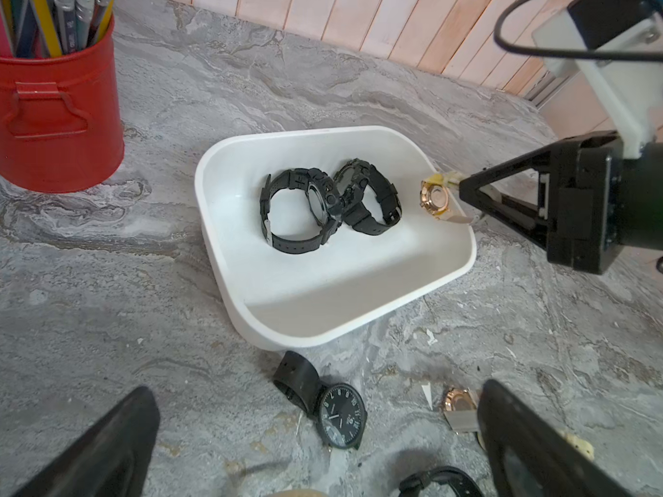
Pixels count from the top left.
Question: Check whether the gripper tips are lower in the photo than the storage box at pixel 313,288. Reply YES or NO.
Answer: YES.

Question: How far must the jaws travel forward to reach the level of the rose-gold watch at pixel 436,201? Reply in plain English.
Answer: The axial distance from the jaws to the rose-gold watch at pixel 436,201 is 20.2 centimeters.

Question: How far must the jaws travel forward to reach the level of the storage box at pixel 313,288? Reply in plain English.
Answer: The axial distance from the jaws to the storage box at pixel 313,288 is 16.6 centimeters.

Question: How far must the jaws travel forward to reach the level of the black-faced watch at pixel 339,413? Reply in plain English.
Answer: The axial distance from the jaws to the black-faced watch at pixel 339,413 is 9.0 centimeters.

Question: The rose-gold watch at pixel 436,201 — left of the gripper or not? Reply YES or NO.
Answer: NO.

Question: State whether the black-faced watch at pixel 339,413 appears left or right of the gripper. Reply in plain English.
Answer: The black-faced watch at pixel 339,413 lies to the gripper's right.

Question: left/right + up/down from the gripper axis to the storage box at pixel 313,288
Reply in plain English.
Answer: In the end effector's frame, pointing the fingers straight at the storage box at pixel 313,288 calls for a shift of 0.3 centimeters to the left and 9.8 centimeters down.

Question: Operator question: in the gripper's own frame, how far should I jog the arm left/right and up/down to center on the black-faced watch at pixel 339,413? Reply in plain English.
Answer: The sideways and vertical offset from the gripper's axis to the black-faced watch at pixel 339,413 is 1.7 centimeters to the right and 14.4 centimeters down.

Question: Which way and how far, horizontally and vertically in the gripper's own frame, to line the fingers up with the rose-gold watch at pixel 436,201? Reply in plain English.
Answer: In gripper coordinates, pointing the fingers straight at the rose-gold watch at pixel 436,201 calls for a shift of 10.6 centimeters to the right and 3.5 centimeters down.

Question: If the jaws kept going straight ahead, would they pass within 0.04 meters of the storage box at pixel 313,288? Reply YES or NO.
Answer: NO.

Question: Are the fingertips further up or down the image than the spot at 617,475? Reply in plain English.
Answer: In the image, the fingertips appear further up.

